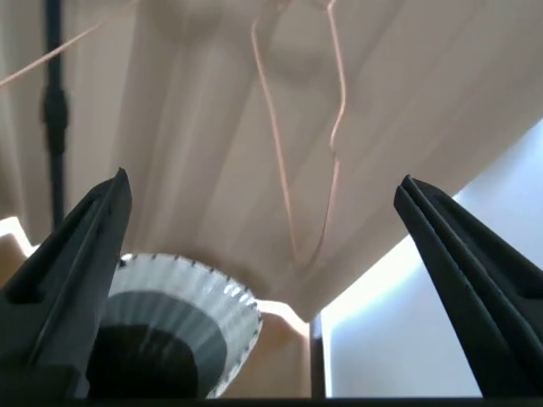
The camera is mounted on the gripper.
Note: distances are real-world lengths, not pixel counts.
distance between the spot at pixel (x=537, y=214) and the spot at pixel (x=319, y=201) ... 463 millimeters.
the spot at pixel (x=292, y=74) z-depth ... 697 millimeters.
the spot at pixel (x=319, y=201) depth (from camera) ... 990 millimeters.
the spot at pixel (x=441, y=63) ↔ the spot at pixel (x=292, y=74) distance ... 265 millimeters.
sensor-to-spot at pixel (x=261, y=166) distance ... 881 millimeters.
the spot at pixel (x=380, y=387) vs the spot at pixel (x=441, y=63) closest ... The spot at pixel (x=441, y=63).
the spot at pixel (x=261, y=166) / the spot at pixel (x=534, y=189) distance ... 525 millimeters.
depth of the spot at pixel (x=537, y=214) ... 662 millimeters.
